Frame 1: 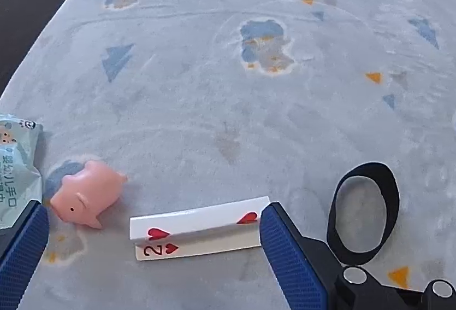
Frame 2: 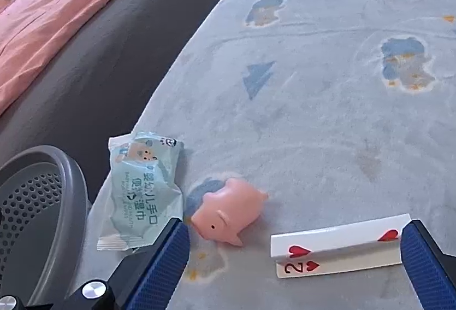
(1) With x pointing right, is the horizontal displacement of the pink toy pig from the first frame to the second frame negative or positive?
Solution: positive
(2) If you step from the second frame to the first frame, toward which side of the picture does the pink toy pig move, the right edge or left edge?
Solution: left edge
